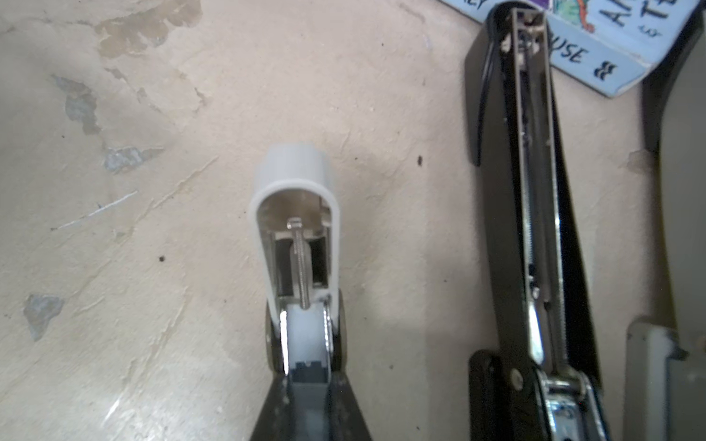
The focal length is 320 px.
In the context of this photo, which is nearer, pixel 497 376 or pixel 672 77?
pixel 497 376

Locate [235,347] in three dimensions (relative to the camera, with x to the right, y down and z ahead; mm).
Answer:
(-48, 48, 123)

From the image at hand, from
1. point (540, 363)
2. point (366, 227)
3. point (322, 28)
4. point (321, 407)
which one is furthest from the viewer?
point (322, 28)

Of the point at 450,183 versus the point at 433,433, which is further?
the point at 450,183

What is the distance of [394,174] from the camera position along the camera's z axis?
15.0 centimetres

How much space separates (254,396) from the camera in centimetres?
12.0

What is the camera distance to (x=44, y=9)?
0.498ft

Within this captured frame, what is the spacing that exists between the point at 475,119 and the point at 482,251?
0.184 ft

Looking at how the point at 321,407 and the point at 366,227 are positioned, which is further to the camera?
the point at 366,227

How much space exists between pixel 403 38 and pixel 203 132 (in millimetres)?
112

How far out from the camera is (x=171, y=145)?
14.1 centimetres

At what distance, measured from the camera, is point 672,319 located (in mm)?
146

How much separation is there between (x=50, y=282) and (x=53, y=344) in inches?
0.95

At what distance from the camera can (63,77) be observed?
14.3cm

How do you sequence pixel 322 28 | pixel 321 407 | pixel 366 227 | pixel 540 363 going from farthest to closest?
pixel 322 28 > pixel 366 227 > pixel 540 363 > pixel 321 407

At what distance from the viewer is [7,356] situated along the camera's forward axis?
4.38 inches

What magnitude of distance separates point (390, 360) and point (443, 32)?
0.153m

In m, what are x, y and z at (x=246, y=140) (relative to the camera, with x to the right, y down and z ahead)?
(-0.051, -0.036, 0.146)

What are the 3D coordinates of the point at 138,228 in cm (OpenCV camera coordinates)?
(-9.5, 0.3, 13.0)

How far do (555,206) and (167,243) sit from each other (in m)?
0.153

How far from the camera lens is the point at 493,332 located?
13.7cm

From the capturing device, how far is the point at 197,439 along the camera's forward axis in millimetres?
114

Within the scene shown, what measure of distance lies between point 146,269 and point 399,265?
4.27 inches
